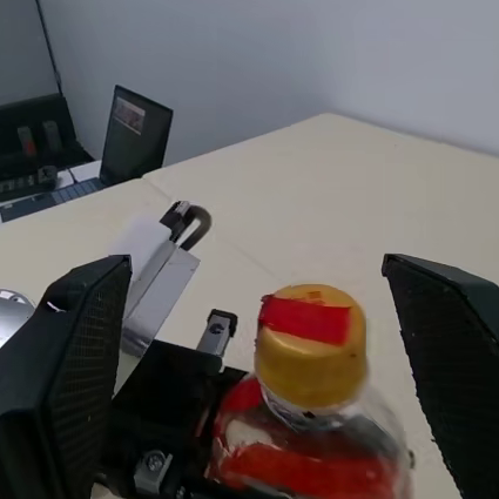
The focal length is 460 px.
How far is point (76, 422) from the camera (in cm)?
6.8
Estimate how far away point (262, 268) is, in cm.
45.6
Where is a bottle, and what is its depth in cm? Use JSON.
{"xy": [310, 412], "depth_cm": 11.9}
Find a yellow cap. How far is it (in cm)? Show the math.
Position in the image: (312, 348)
Opposite edges: (255, 352), (365, 352)
Size in the image = 365 - 255 = 110 px
Actual size ≈ 2.7 cm
Distance = focal length * actual size / size in the image = 460 * 2.7 / 110 = 11.3 cm
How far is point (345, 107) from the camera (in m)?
0.824
